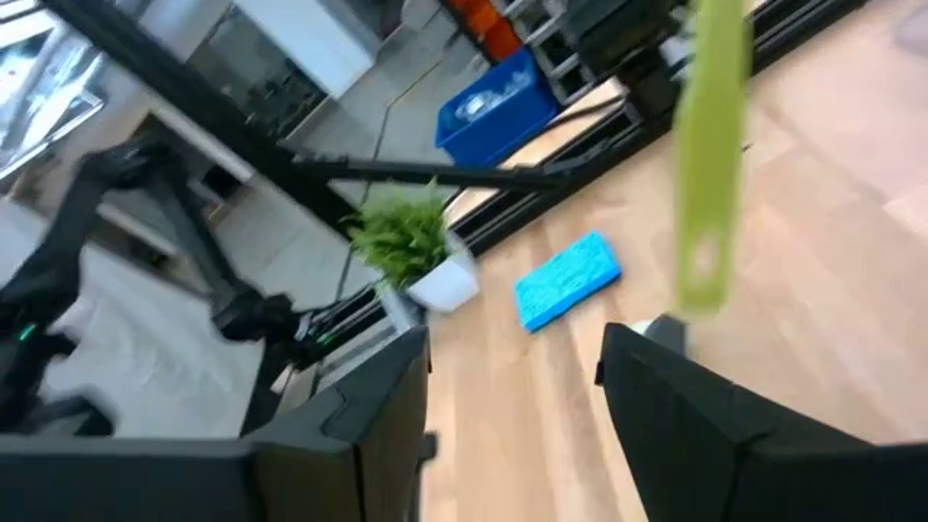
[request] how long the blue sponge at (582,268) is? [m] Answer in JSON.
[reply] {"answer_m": 0.105}
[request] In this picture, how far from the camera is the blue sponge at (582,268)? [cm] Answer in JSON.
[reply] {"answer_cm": 43.9}
